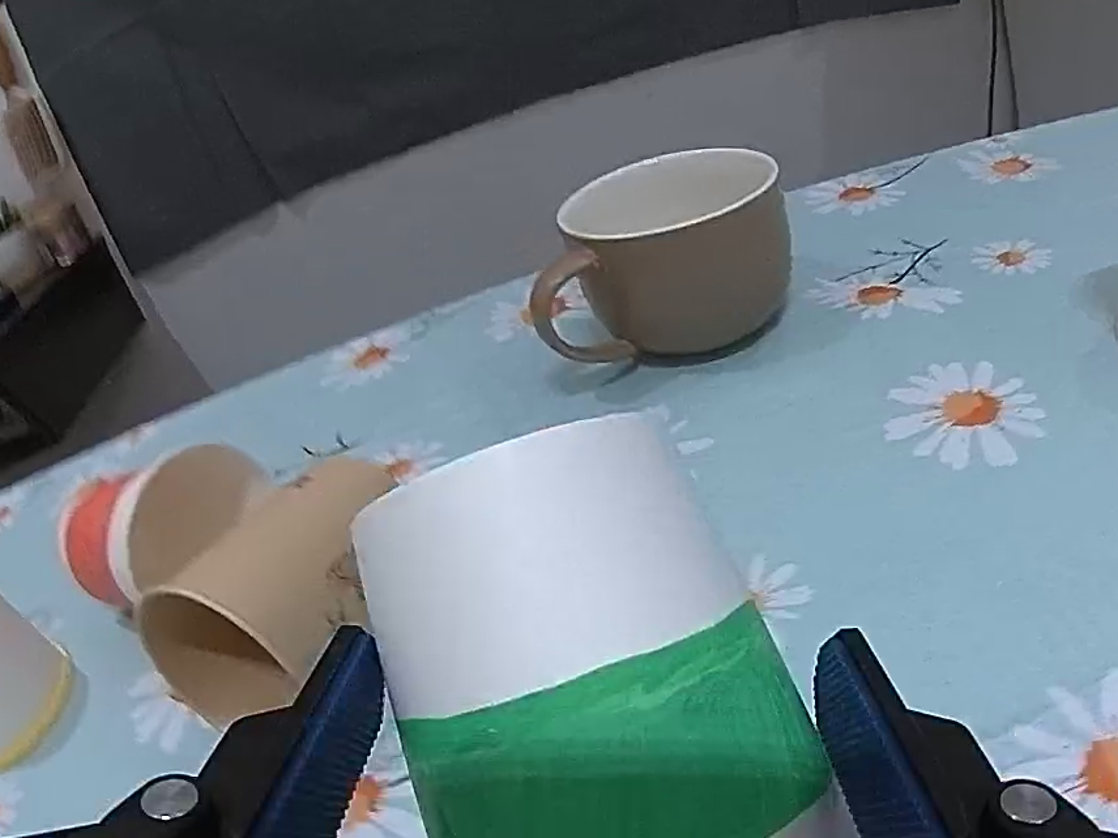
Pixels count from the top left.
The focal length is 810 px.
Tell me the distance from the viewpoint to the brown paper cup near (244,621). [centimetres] roughly 19.3 cm
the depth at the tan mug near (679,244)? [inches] roughly 11.8 in
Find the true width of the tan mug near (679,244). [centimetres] roughly 10.1 cm
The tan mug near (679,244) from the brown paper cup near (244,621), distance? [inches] roughly 8.0 in
